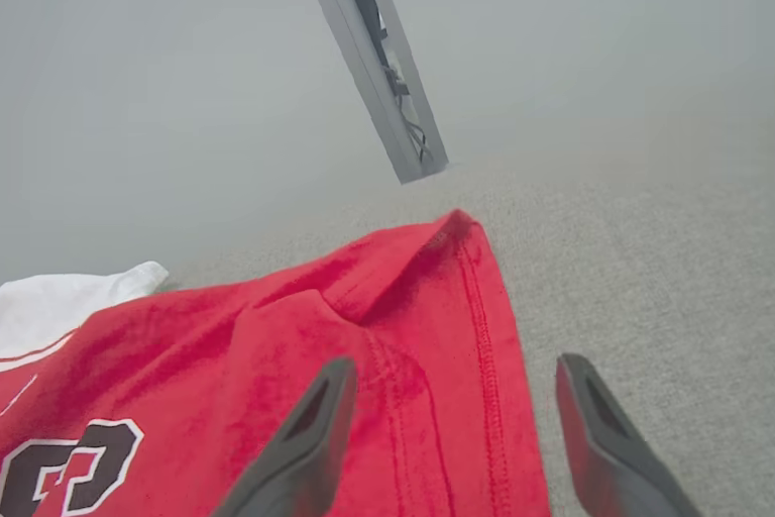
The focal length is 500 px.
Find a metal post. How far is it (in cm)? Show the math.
Location: (371, 34)
Edge pixels: (343, 56), (403, 29)
Apparent size = √((403 - 343)² + (56 - 29)²) = 66 px
Real size ≈ 7.5 cm
Depth = focal length × real size / apparent size = 500 × 7.5 / 66 = 56.8 cm
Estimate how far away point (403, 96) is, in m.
0.609
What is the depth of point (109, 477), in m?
0.199
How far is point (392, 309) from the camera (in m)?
0.225
